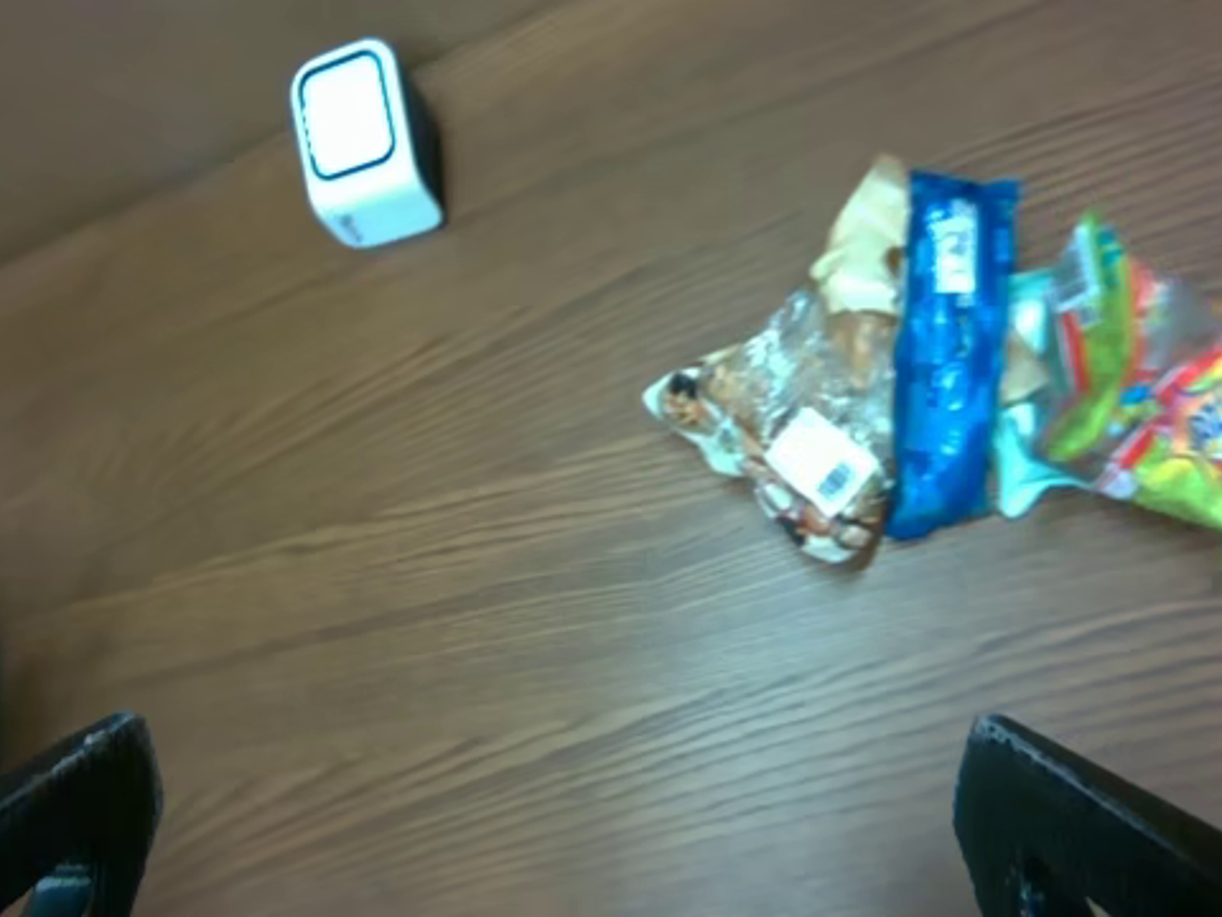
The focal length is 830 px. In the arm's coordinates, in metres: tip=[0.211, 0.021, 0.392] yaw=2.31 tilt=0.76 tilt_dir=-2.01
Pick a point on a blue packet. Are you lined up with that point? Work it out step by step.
Blue packet: at (958, 240)
Spot straight below the gripper: (801, 694)
Error right in the image ≈ 0.097 m
Error up in the image ≈ 0.222 m
Image right, in the arm's axes = (cos(yaw), sin(yaw)) = (cos(2.31), sin(2.31)) = (-0.674, 0.739)
Image up, in the arm's axes = (-sin(yaw), cos(yaw)) = (-0.739, -0.674)
Move = error right × image right + error up × image up = 0.097 × (-0.674, 0.739) + 0.222 × (-0.739, -0.674) = (-0.229, -0.078) m
Goal = tip + move = (0.211, 0.021) + (-0.229, -0.078) = (-0.018, -0.057) m
Length of the move = √((-0.229)² + (-0.078)²) = 0.242 m
Lined up (within 0.02 m)? 0.242 ≥ 0.02, so no
